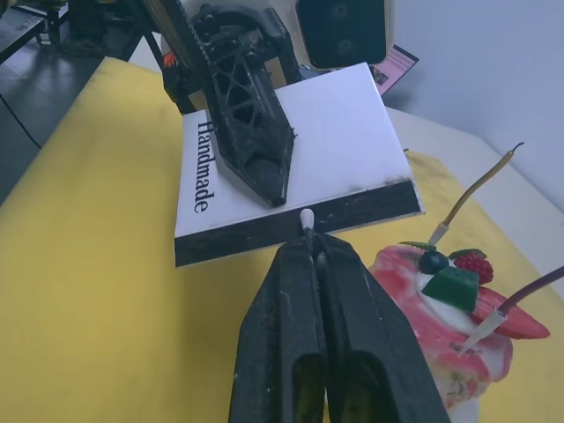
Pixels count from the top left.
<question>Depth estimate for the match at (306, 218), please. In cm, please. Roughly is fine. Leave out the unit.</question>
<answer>11</answer>
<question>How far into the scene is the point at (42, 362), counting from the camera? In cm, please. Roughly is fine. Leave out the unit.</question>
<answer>15</answer>
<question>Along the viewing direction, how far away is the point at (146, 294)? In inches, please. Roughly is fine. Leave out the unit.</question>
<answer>8</answer>
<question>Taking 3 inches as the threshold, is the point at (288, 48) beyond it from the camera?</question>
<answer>Yep.</answer>
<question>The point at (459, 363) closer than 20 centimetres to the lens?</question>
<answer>Yep.</answer>
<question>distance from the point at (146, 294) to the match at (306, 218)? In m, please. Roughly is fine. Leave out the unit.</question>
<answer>0.12</answer>
